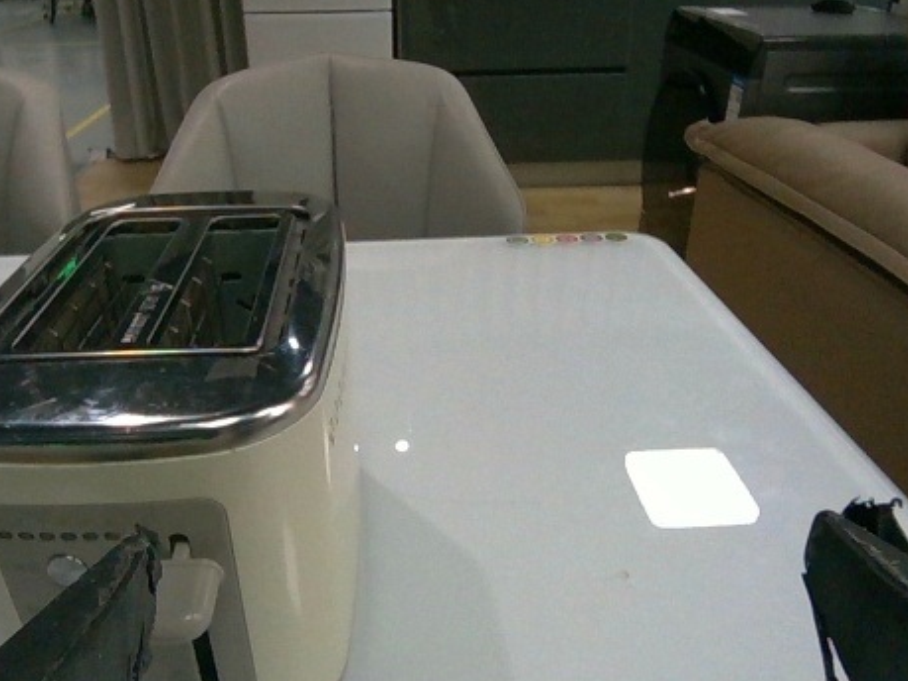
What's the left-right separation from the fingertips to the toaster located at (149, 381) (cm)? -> Left by 9.1 centimeters.
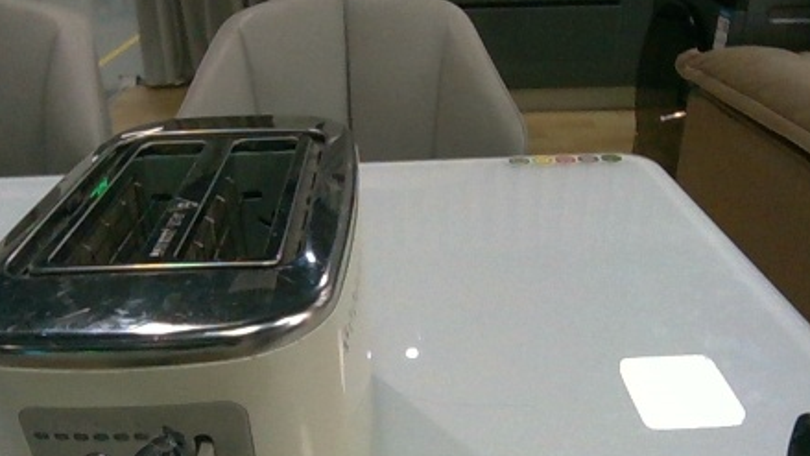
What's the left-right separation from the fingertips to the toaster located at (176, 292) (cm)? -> Left by 9.1 centimeters.
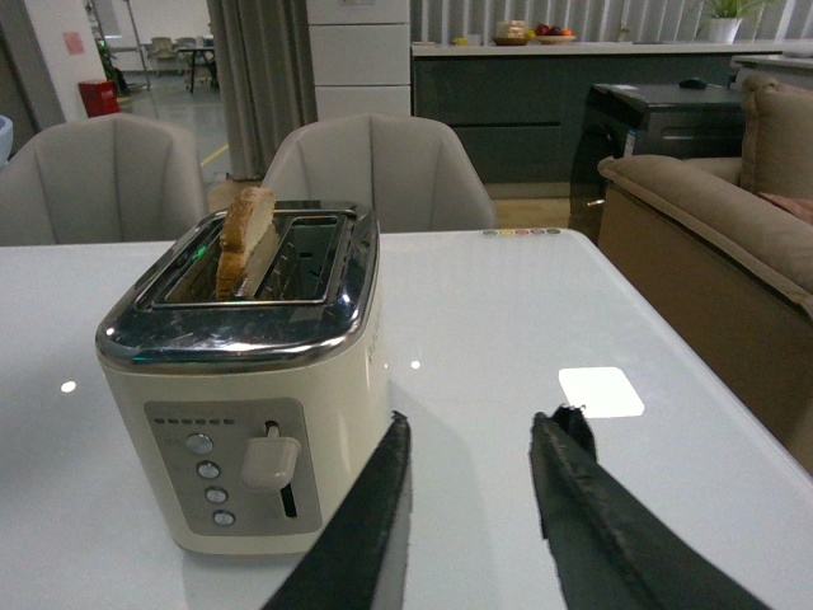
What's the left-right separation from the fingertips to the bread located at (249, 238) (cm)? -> Left by 11.7 centimeters.
